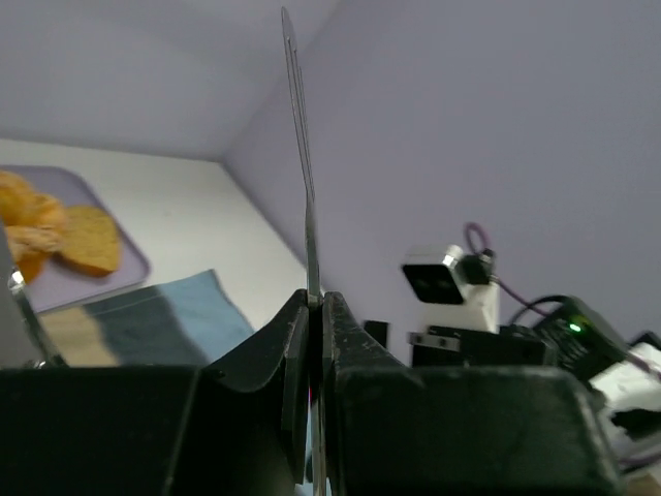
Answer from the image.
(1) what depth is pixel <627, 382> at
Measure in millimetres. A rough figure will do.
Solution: 414 millimetres.
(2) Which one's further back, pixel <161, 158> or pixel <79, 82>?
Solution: Pixel <161, 158>.
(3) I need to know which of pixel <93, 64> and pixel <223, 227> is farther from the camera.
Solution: Pixel <223, 227>.
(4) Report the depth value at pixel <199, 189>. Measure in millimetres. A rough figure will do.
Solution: 852 millimetres.
